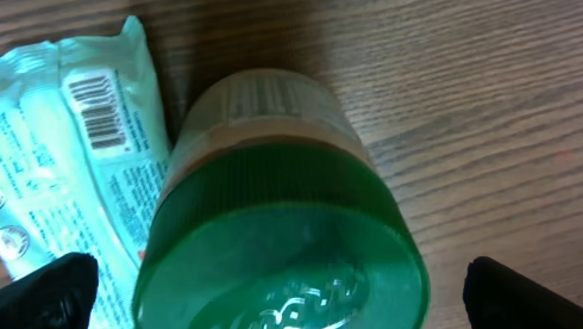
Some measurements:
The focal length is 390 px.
Does moving the barcode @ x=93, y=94 to the image centre require decreasing its x-coordinate? -> no
Turned upside down, would this picture show the barcode on the gripper's right? -> yes
Where should a highlight box go to cover the teal packet @ x=41, y=126, right or left? -> left
